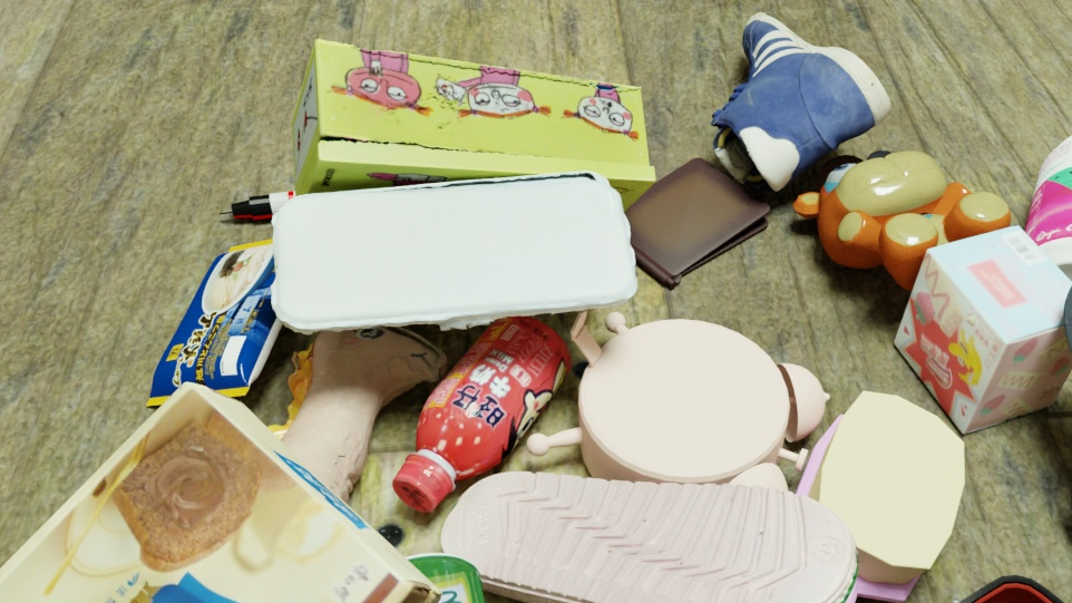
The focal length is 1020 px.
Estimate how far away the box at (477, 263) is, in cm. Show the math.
Endpoints: (276, 272), (632, 244)
Physical size ≈ 22.3 cm
Apparent size = √((632 - 276)² + (272 - 244)²) = 357 px
Depth = focal length · physical size / apparent size = 1020 · 22.3 / 357 = 63.7 cm
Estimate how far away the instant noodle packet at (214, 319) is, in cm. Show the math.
Endpoints: (244, 244), (156, 407)
Physical size ≈ 12.1 cm
Apparent size = √((244 - 156)² + (407 - 244)²) = 185 px
Depth = focal length · physical size / apparent size = 1020 · 12.1 / 185 = 66.7 cm
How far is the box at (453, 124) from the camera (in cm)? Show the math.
Endpoints: (294, 117), (645, 131)
Physical size ≈ 23.8 cm
Apparent size = √((645 - 294)² + (131 - 117)²) = 351 px
Depth = focal length · physical size / apparent size = 1020 · 23.8 / 351 = 69.2 cm
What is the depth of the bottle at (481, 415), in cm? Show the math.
Endpoints: (552, 329), (402, 501)
Physical size ≈ 14.1 cm
Apparent size = √((552 - 402)² + (501 - 329)²) = 228 px
Depth = focal length · physical size / apparent size = 1020 · 14.1 / 228 = 63.1 cm
